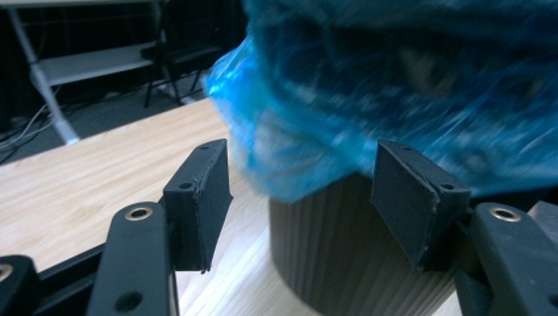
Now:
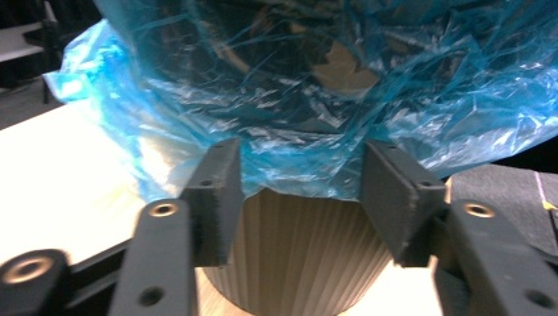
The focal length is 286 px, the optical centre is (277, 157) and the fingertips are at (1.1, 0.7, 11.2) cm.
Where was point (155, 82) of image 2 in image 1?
[291, 86]
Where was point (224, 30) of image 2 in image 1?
[348, 53]
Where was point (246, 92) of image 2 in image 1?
[357, 95]
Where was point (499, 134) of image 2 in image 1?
out of view
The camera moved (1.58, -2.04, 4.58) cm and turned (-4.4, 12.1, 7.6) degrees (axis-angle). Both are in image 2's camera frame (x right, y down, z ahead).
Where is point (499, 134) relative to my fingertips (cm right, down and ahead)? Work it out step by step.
In image 1: out of view, so can't triangulate
Depth ≈ 12.2 cm
Right of the camera = (x − centre x) × depth / focal length = (499 − 277) × 12.2 / 286 = 9.5 cm
Down from the camera = (y − centre y) × depth / focal length = (134 − 157) × 12.2 / 286 = -1.0 cm
Offset = (right, down, depth) − fingertips = (9.5, -1.0, 12.2) − (1.1, 0.7, 11.2) = (8.4, -1.7, 1.0) cm
If I closed now, would that point be between the fingertips? no
